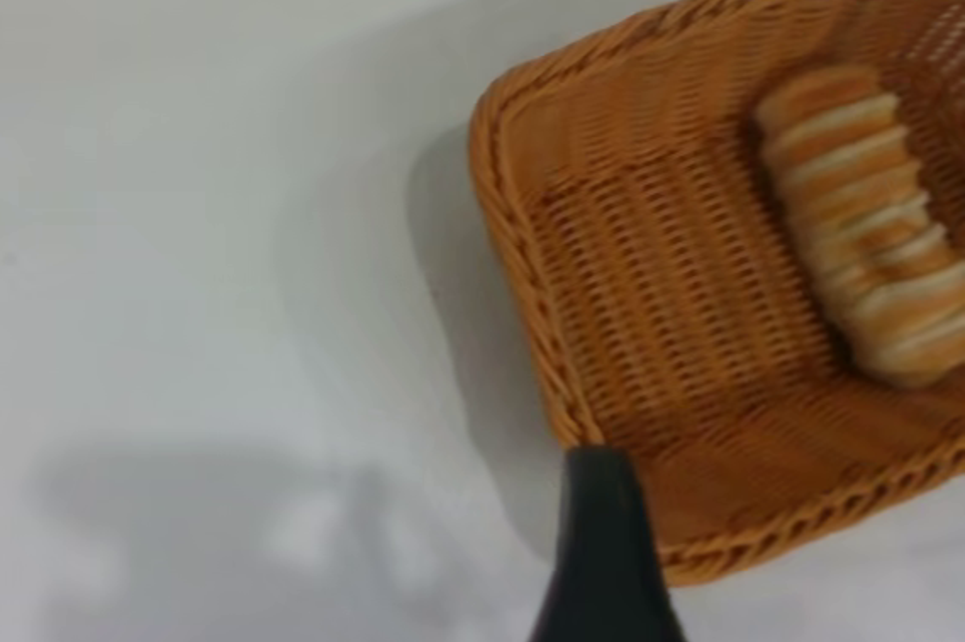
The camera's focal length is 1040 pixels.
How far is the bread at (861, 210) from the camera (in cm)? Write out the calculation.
Real size: about 13.2 cm
Endpoints: (805, 74), (932, 382)
Size in the image = sqrt((932 - 805)^2 + (382 - 74)^2) = 333 px
Distance from the camera = focal length * real size / size in the image = 1040 * 13.2 / 333 = 41.2 cm
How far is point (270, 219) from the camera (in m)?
0.428
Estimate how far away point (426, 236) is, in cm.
43.9
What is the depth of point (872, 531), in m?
0.105
